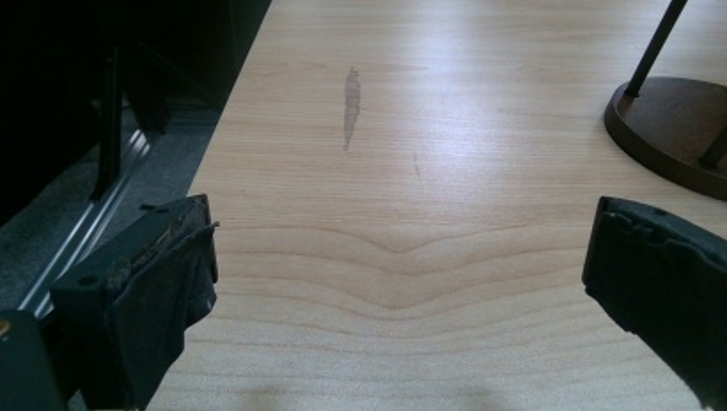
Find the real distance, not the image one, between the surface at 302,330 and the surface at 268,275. 26mm
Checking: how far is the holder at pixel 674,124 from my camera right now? 205mm
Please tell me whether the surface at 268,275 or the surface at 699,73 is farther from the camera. the surface at 699,73
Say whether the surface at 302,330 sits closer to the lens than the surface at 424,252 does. yes
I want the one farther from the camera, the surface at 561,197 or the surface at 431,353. the surface at 561,197
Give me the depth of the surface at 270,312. 133mm
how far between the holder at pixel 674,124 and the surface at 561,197 88mm
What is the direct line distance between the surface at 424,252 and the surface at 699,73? 276mm
